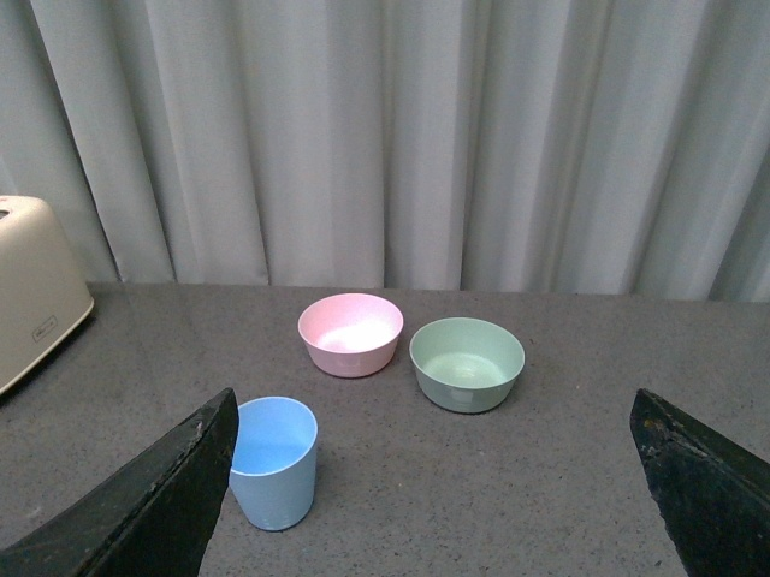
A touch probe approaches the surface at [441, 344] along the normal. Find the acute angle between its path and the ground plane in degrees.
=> 26 deg
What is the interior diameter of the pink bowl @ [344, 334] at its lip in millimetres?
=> 116 millimeters
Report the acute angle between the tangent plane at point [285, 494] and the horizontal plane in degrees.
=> 83 deg
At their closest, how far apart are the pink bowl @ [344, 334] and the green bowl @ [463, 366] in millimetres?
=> 15 millimeters
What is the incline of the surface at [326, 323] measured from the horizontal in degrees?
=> 64 deg
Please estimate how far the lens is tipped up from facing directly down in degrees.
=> 60 deg
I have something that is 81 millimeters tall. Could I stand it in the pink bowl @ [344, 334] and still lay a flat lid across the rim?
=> No
